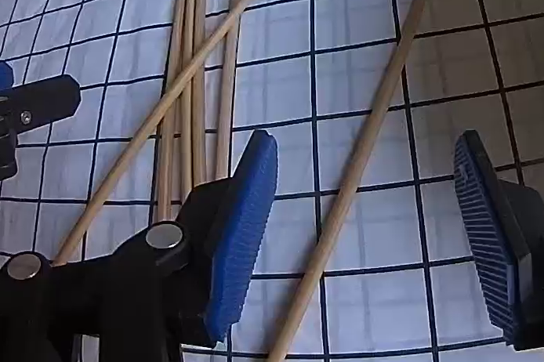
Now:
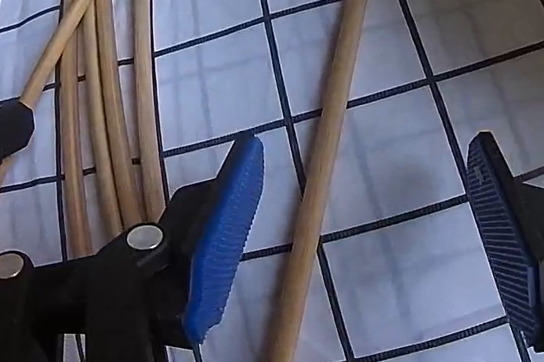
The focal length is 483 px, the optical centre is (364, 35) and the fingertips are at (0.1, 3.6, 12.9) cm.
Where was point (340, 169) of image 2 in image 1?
[345, 230]
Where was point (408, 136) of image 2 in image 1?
[393, 218]
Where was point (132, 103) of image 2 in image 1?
[212, 162]
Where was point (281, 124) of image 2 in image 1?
[311, 195]
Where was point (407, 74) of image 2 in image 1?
[401, 176]
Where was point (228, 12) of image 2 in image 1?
[287, 108]
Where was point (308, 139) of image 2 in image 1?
[328, 206]
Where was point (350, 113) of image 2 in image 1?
[359, 195]
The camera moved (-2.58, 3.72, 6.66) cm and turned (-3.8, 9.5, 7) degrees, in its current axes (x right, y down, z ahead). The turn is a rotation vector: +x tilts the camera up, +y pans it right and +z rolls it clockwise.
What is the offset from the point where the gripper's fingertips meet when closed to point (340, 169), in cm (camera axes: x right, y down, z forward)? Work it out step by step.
In image 1: (345, 230)
Lens distortion: large, but it has little effect on this depth
Without the rotation = (345, 230) rotated by (3.8, -9.5, -7) degrees = (287, 202)
Parallax in x = 287 - 340 = -53 px
Pixels from centre = 287 - 364 = -77 px
Depth = (focal length * move right - pixels from centre * move ahead) / parallax = (483 * (-2.58) - (-77) * 6.66) / (-53) = (-1246.14 - (-512.82)) / (-53) = -733.32 / (-53) = 13.8 cm
Right of the camera = (x - centre x) * depth / focal length = (340 - 364) * 13.8 / 483 = -0.7 cm
Down from the camera = (y - centre y) * depth / focal length = (169 - 35) * 13.8 / 483 = 3.8 cm
From the fingertips = (right, down, depth) - fingertips = (-0.7, 3.8, 13.8) - (0.1, 3.6, 12.9) = (-0.8, 0.2, 0.9) cm
If I closed now, would that point be between the fingertips? maybe
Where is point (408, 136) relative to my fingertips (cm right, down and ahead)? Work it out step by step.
In image 1: (393, 218)
Lens distortion: small
Without the rotation = (393, 218) rotated by (3.8, -9.5, -7) degrees = (333, 182)
Parallax in x = 333 - 408 = -75 px
Pixels from centre = 333 - 364 = -31 px
Depth = (focal length * move right - pixels from centre * move ahead) / parallax = (483 * (-2.58) - (-31) * 6.66) / (-75) = (-1246.14 - (-206.46)) / (-75) = -1039.68 / (-75) = 13.9 cm
Right of the camera = (x - centre x) * depth / focal length = (408 - 364) * 13.9 / 483 = 1.3 cm
Down from the camera = (y - centre y) * depth / focal length = (136 - 35) * 13.9 / 483 = 2.9 cm
From the fingertips = (right, down, depth) - fingertips = (1.3, 2.9, 13.9) - (0.1, 3.6, 12.9) = (1.2, -0.7, 1.0) cm
If I closed now, would that point be between the fingertips? maybe
